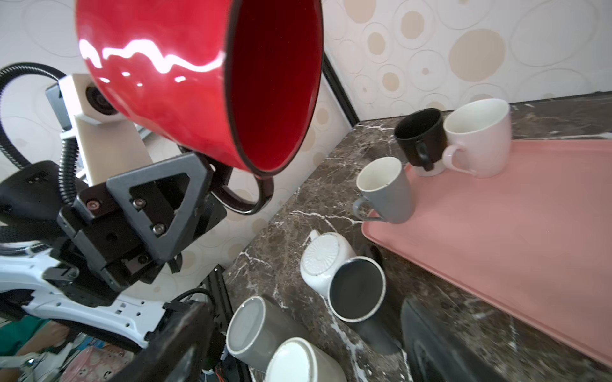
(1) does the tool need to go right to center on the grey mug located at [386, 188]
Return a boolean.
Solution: True
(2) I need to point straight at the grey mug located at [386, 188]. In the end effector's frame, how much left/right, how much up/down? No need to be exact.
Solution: Right by 128 mm and down by 64 mm
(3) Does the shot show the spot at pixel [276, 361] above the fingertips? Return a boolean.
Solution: False
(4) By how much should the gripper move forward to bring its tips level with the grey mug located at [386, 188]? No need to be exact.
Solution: 247 mm
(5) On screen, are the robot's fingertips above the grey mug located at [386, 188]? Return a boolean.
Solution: False
